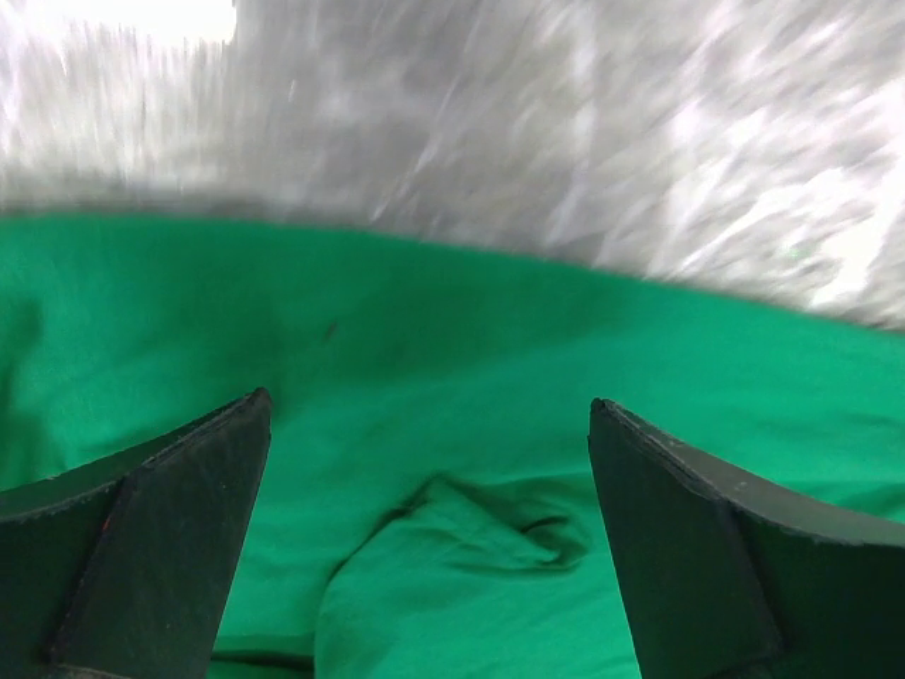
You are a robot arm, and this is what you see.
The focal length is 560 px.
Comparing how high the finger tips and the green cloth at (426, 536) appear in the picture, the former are higher.
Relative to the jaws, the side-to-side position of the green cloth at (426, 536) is 0.3 cm to the left.
